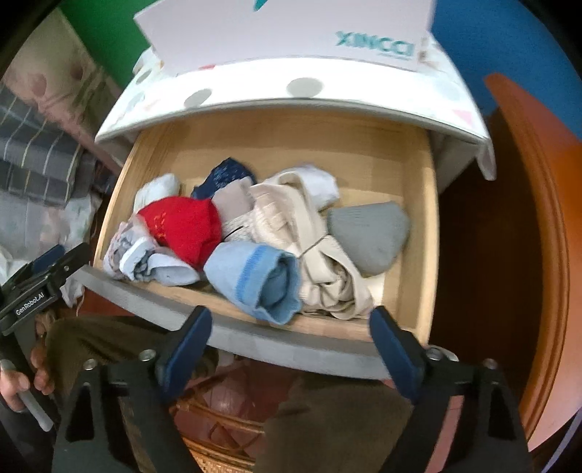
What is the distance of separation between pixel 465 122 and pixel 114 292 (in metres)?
0.37

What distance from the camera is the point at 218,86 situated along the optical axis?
165 millimetres

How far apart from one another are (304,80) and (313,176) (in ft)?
0.36

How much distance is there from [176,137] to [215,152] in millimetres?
101

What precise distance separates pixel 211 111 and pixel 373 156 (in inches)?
8.59

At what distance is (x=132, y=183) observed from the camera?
0.26 m

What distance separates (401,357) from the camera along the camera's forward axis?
7.2 cm

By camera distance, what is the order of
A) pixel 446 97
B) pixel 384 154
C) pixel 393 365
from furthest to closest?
pixel 384 154, pixel 446 97, pixel 393 365

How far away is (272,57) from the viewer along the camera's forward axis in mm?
160

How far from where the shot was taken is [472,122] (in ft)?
0.43

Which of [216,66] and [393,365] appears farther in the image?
[216,66]

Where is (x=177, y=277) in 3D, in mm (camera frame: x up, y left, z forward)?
(-28, 111, 188)

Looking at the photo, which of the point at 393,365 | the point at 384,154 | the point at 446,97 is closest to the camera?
the point at 393,365

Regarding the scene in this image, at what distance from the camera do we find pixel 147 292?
0.19 m

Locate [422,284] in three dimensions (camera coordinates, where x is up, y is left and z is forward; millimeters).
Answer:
(-34, -111, 177)

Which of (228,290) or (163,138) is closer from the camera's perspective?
(228,290)

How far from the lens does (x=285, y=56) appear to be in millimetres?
158

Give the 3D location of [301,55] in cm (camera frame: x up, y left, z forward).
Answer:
(17.8, -0.4, 15.4)

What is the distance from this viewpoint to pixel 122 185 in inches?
9.58

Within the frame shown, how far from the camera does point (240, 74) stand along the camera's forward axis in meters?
0.16

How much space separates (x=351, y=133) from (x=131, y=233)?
31.2cm

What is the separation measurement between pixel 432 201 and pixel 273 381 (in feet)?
2.17
